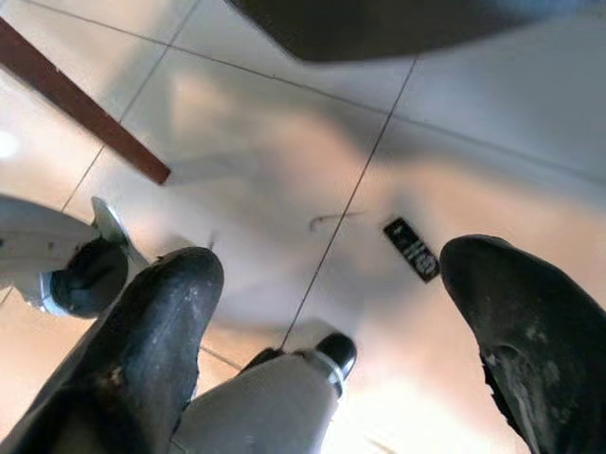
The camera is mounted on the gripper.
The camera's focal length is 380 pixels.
Q1. i need the depth for the spot at <168, 51>
(in mm)
A1. 964 millimeters.

Q2. Give me the depth of the spot at <175, 190>. (in mm)
A2. 836 millimeters.

Q3. Compute the norm of the vector from the spot at <173, 327> to the spot at <156, 13>. (in mm)
A3. 1164 millimeters.

Q4. At what distance from the camera does the spot at <276, 138> appear? (in mm)
A4. 855 millimeters.

Q5. I want the one farther from the camera, the spot at <108, 235> or the spot at <173, 327>.
A5. The spot at <108, 235>.

Q6. I'd like the distance from the camera to the spot at <156, 13>. (in mm)
A6. 1014 millimeters.

Q7. From where this photo was taken, how far away is the spot at <72, 285>? (in mm)
A7. 368 millimeters.

